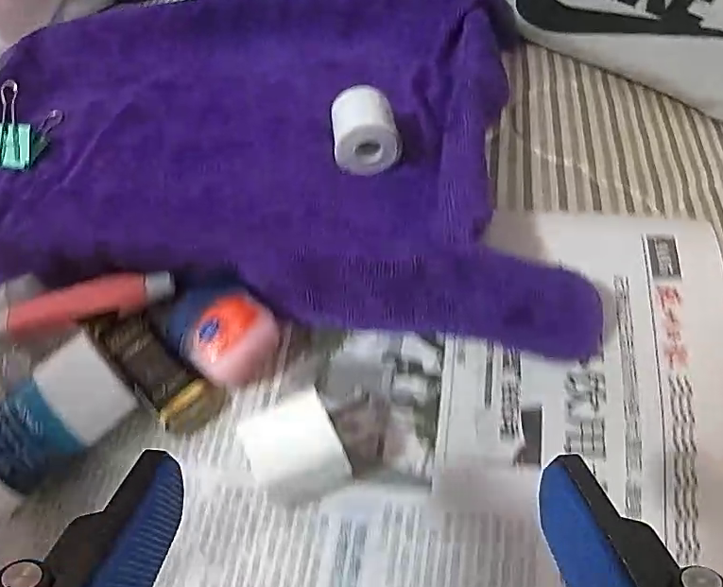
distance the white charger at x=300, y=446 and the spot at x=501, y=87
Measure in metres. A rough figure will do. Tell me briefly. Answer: I'd say 0.20 m.
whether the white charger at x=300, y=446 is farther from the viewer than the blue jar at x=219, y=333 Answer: no
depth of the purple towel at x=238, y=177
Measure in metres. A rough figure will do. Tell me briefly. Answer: It's roughly 0.28 m from the lens.
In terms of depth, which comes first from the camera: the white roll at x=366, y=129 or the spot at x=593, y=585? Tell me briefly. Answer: The spot at x=593, y=585 is nearer.
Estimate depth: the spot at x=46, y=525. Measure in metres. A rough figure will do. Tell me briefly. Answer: 0.19 m, roughly.
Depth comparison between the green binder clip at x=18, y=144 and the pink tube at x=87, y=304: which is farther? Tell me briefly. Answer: The green binder clip is further away.
